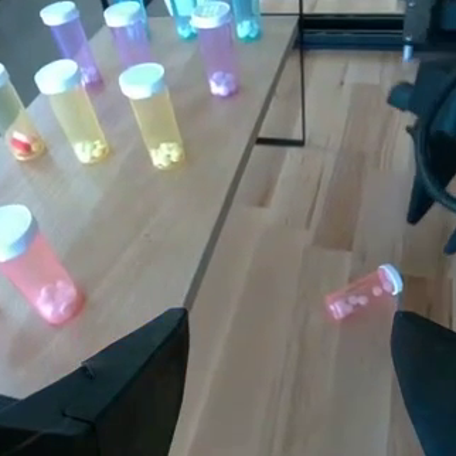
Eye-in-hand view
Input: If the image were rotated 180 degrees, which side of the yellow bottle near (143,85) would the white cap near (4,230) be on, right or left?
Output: Right.
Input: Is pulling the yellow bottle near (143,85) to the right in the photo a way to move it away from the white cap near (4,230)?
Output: Yes.
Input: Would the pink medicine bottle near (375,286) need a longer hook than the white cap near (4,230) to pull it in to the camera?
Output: Yes.
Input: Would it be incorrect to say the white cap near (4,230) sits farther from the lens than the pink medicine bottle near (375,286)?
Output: Yes.
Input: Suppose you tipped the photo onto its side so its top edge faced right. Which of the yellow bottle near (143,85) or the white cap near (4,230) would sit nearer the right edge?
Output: The yellow bottle.
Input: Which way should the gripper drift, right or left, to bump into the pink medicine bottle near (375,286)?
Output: Right.
